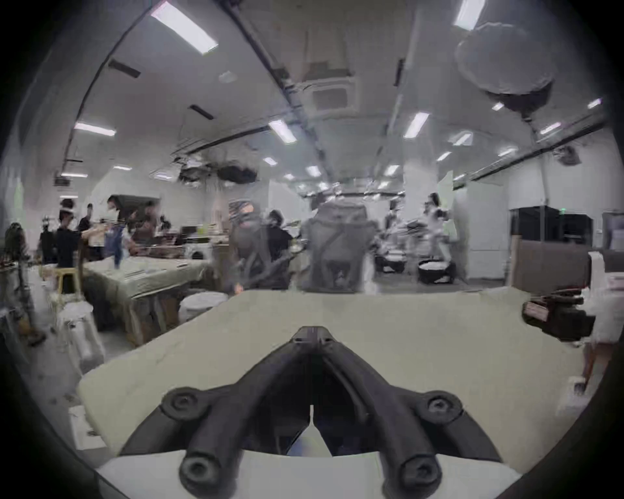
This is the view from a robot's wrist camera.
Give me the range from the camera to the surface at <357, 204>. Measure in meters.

That's 1.134 m.

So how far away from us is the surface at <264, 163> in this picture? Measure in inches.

The depth is 274.4 in.

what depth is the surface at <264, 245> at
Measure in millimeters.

Close to 1514 mm.

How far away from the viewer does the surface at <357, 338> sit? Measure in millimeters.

The camera is 605 mm from the surface at <357, 338>.

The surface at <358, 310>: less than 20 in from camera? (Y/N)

N

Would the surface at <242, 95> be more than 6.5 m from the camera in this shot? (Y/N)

N

